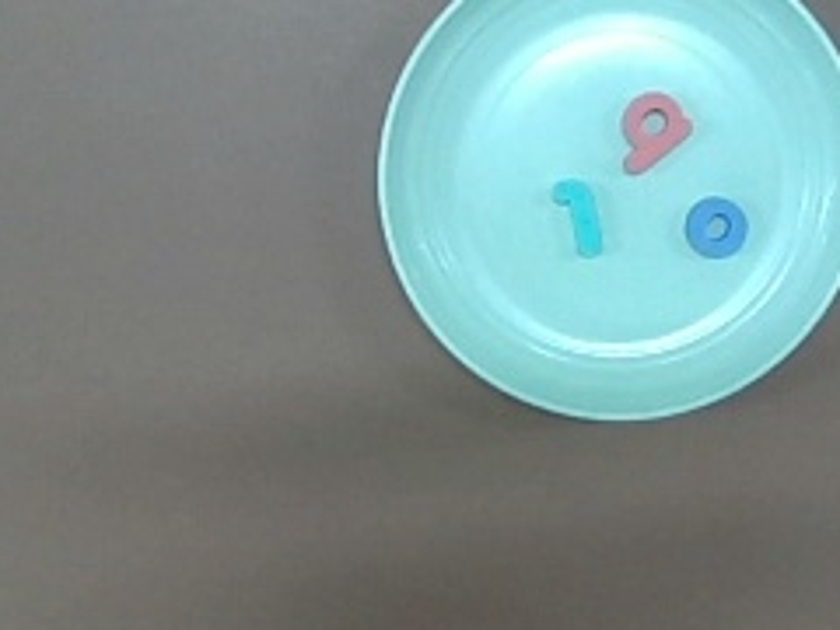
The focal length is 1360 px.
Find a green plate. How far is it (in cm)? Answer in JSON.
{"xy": [624, 152], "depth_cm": 56.4}
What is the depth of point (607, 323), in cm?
57.6
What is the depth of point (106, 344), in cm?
58.5
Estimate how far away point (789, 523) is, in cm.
60.1
